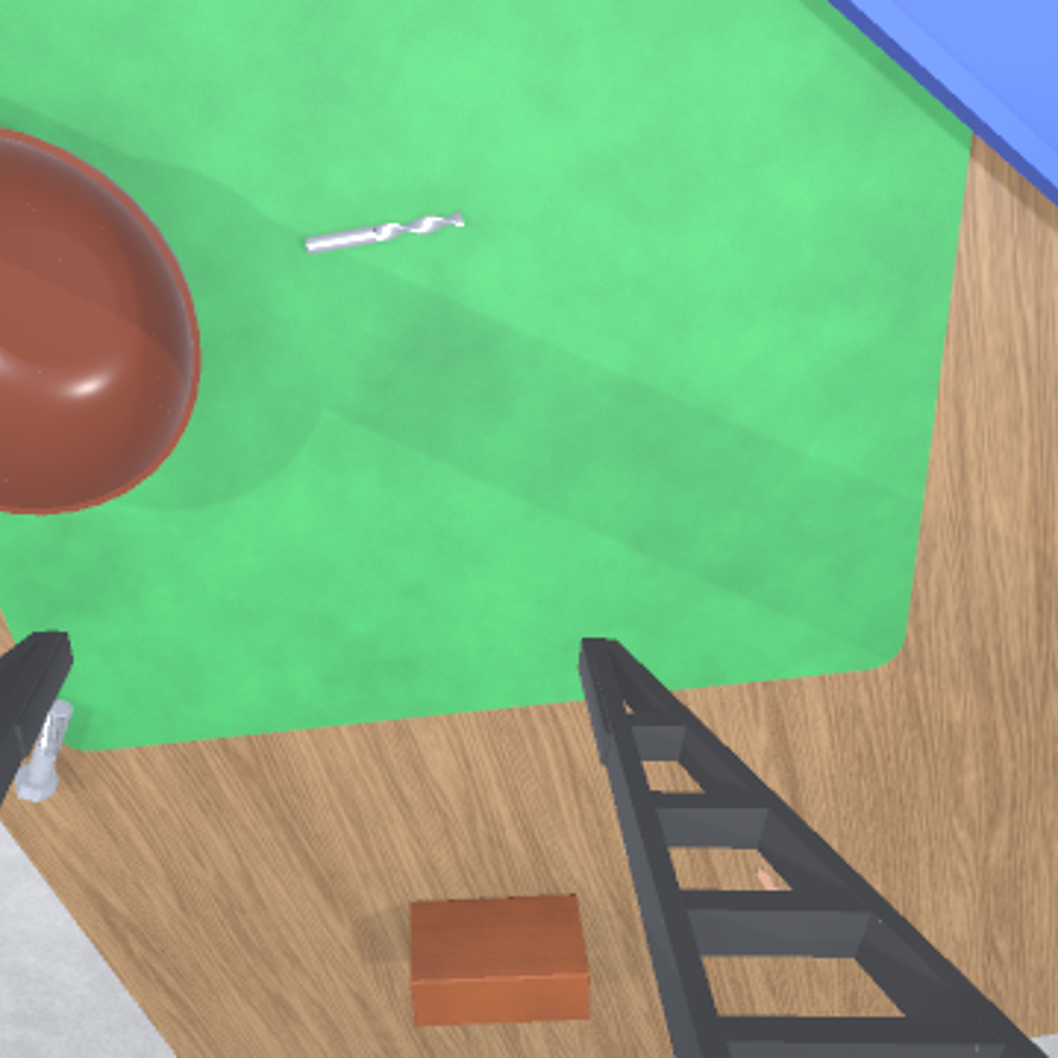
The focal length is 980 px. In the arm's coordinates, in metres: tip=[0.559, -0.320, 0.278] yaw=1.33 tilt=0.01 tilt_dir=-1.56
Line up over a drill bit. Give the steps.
Drill bit: pixel (377, 233)
Spot straight below the gripper: (385, 201)
Gap right in the picture ~ -0.002 m
Gap up in the picture ~ -0.011 m
Picture right, in the arm's axes = (cos(yaw), sin(yaw)) = (cos(1.33), sin(1.33)) = (0.238, 0.971)
Picture up, in the arm's axes = (-sin(yaw), cos(yaw)) = (-0.971, 0.238)
Move = gap right * picture right + gap up * picture up = -0.002 * (0.238, 0.971) + (-0.011) * (-0.971, 0.238) = (0.010, -0.005) m
Goal = tip + move = (0.559, -0.320) + (0.010, -0.005) = (0.569, -0.325) m
Length of the move = sqrt(0.010**2 + (-0.005)**2) = 0.011 m
Lined up before moving (within 0.02 m)? 0.011 < 0.02, so yes
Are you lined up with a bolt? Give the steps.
Bolt: pixel (45, 756)
Spot straight below the gripper: (385, 201)
Gap right in the picture ~ -0.175 m
Gap up in the picture ~ -0.275 m
Picture right, in the arm's axes = (cos(yaw), sin(yaw)) = (cos(1.33), sin(1.33)) = (0.238, 0.971)
Picture up, in the arm's axes = (-sin(yaw), cos(yaw)) = (-0.971, 0.238)
Move = gap right * picture right + gap up * picture up = -0.175 * (0.238, 0.971) + (-0.275) * (-0.971, 0.238) = (0.225, -0.235) m
Goal = tip + move = (0.559, -0.320) + (0.225, -0.235) = (0.784, -0.555) m
Length of the move = sqrt(0.225**2 + (-0.235)**2) = 0.325 m
Lined up (within 0.02 m)? 0.325 >= 0.02, so no
